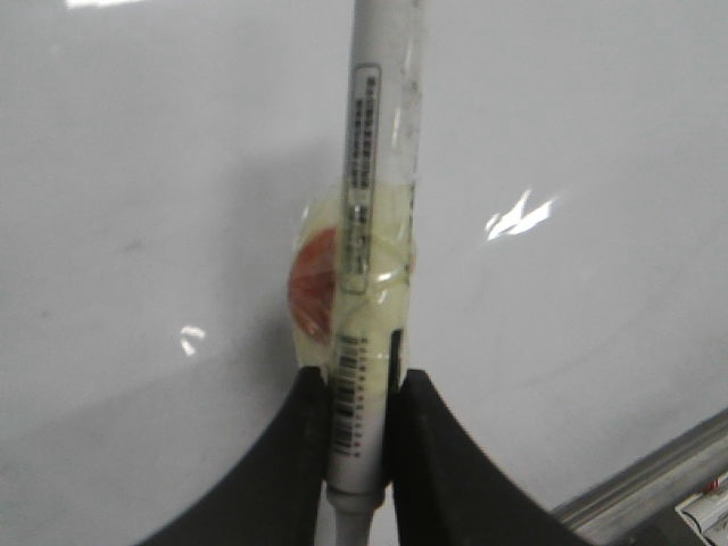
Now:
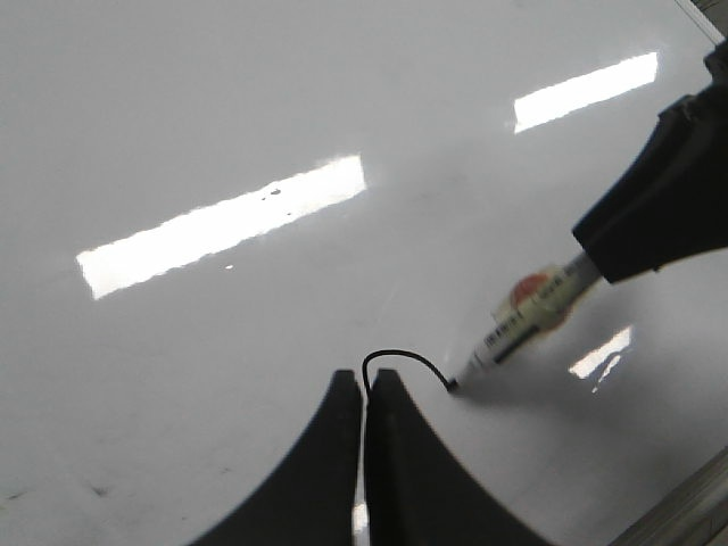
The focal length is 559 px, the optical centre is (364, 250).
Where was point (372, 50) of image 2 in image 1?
out of view
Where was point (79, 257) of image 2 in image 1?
out of view
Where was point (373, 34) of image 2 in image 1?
out of view
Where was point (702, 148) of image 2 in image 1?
moved
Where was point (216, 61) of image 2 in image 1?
out of view
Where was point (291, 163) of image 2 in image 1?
out of view
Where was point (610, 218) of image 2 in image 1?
moved
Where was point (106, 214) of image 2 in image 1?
out of view
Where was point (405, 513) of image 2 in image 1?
on the gripper
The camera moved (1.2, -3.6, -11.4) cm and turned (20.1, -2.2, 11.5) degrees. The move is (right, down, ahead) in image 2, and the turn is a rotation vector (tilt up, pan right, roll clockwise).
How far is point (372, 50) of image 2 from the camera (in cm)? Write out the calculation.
Same point in image 1: out of view, so can't triangulate
Depth by eye ≈ 39.5 cm
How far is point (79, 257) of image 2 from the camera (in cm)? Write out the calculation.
Same point in image 1: out of view, so can't triangulate
Depth by eye ≈ 27.2 cm
